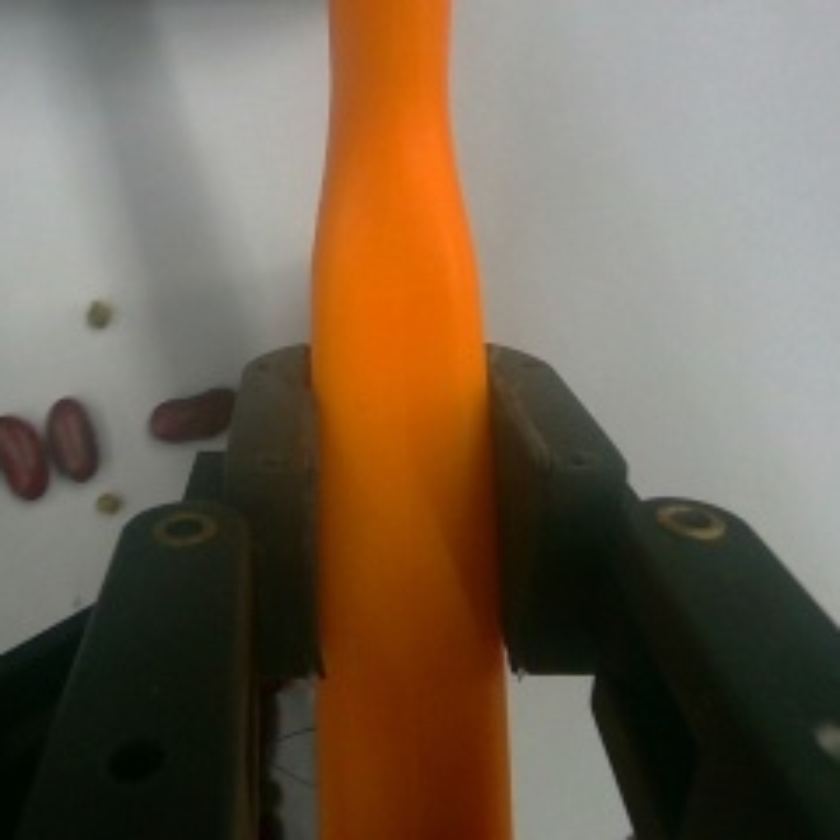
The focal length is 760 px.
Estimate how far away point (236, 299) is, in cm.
15.1
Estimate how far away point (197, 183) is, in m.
0.152
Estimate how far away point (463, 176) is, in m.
0.171
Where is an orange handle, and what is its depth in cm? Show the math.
Position in the image: (411, 701)
Edges: (320, 421), (485, 418)
Apparent size = sqrt((485 - 320)**2 + (421 - 418)**2) = 165 px
Actual size ~ 1.8 cm
Depth = focal length * actual size / apparent size = 760 * 1.8 / 165 = 8.3 cm
